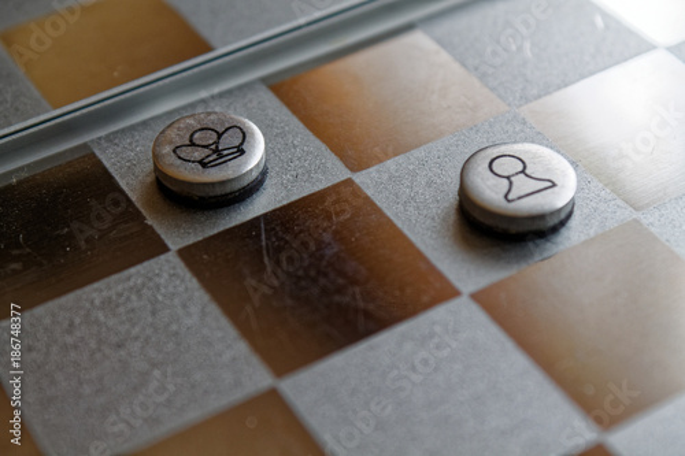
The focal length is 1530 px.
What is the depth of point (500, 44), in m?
0.190
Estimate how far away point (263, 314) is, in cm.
15.5
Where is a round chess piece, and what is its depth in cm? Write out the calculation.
Location: (518, 189)
Edge pixels: (459, 186), (574, 192)
Span in the image = √((574 − 459)² + (192 − 186)²) = 115 px
Actual span ≈ 1.2 cm
Distance = focal length × actual span ÷ span in the image = 1530 × 1.2 ÷ 115 = 16.0 cm
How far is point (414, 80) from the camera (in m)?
0.184
